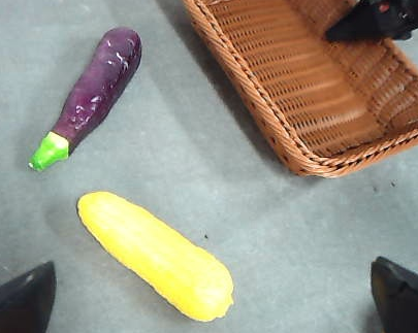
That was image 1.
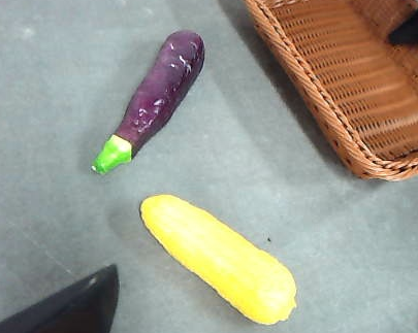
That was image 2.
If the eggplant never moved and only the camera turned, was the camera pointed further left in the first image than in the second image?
no
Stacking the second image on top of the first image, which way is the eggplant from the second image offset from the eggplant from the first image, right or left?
right
